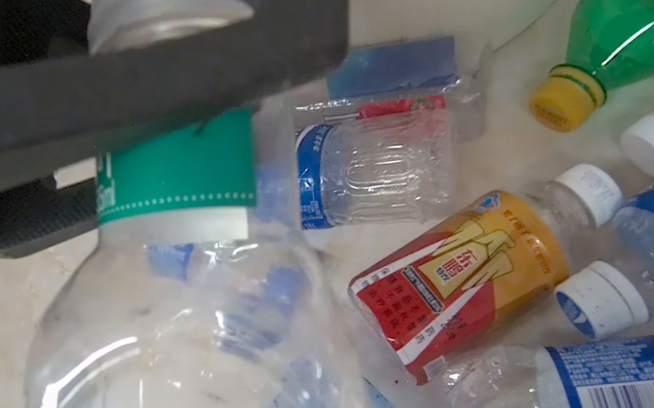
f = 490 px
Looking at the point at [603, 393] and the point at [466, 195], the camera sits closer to the point at [603, 393].
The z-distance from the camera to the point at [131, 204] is 0.074 m.
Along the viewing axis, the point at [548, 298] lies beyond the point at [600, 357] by 0.043 m.
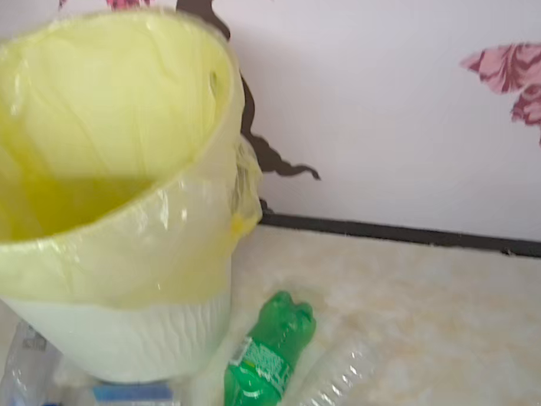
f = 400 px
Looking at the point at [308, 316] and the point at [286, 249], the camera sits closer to the point at [308, 316].
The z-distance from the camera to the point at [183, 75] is 0.382 m.
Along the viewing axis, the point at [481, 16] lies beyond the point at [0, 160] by 0.088 m.
